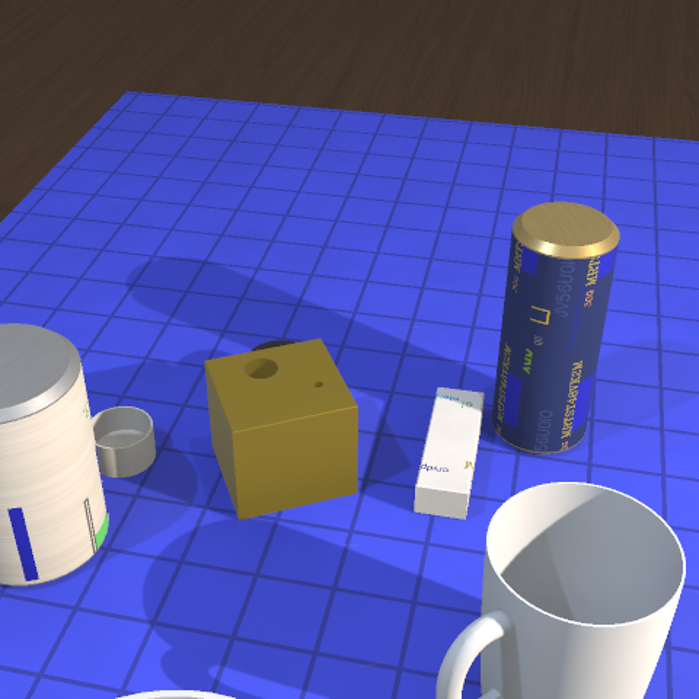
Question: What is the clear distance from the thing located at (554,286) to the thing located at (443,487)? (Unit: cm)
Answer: 0.5 cm

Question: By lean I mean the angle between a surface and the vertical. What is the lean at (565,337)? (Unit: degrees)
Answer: 0 degrees

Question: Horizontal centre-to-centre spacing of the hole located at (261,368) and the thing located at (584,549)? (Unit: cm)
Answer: 20.8 cm

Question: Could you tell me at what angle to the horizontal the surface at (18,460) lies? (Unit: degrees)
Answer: 90 degrees

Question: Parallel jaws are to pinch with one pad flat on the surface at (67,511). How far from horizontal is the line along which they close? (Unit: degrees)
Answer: 0 degrees

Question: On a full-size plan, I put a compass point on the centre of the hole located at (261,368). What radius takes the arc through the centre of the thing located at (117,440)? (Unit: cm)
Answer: 7.9 cm

